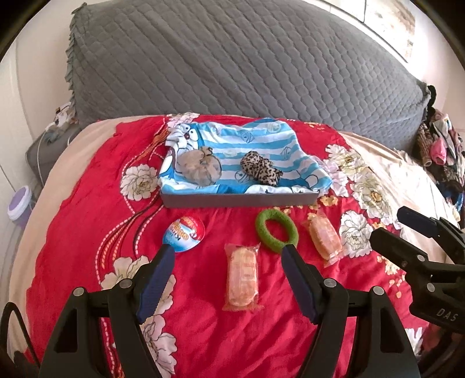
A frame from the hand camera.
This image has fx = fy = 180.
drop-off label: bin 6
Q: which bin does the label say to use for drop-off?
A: bin 6
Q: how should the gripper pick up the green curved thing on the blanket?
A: Pinch it lightly across its thin band and lift straight up.
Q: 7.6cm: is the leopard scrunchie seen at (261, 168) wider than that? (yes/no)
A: no
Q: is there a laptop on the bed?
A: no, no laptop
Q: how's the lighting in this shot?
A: bright and clear
